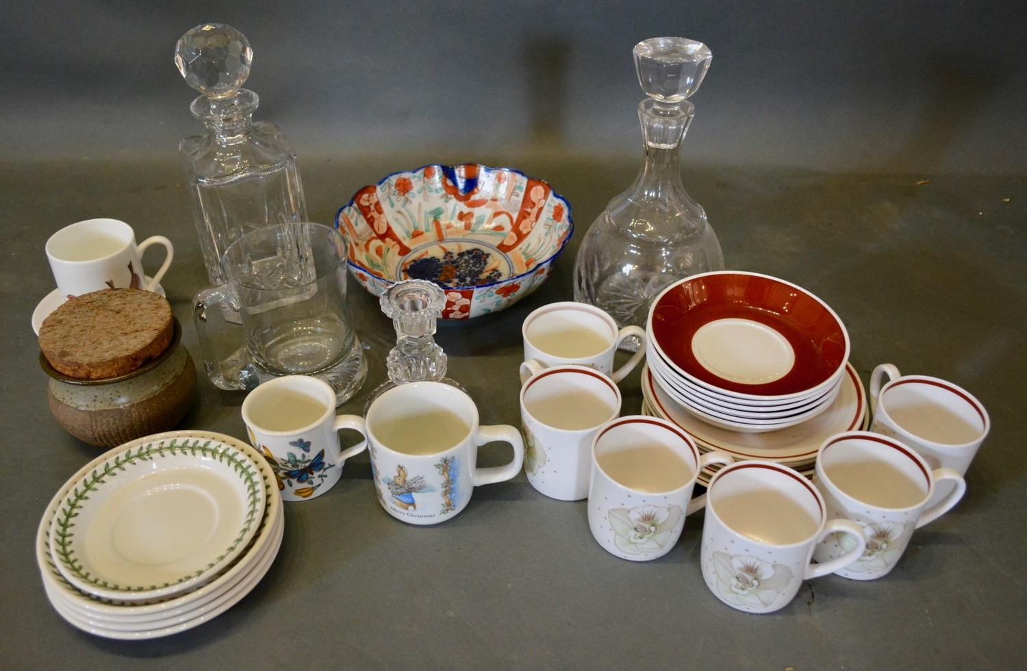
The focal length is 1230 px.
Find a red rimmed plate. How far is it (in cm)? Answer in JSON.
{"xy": [774, 441], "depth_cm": 84.7}
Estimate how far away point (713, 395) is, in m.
0.82
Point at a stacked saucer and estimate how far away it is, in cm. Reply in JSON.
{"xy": [159, 535], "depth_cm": 81.1}
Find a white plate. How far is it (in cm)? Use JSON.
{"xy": [182, 599], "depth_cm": 74.5}
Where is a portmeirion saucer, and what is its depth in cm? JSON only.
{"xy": [172, 605], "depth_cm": 74.4}
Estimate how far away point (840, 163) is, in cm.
128.0
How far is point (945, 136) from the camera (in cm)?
128.0
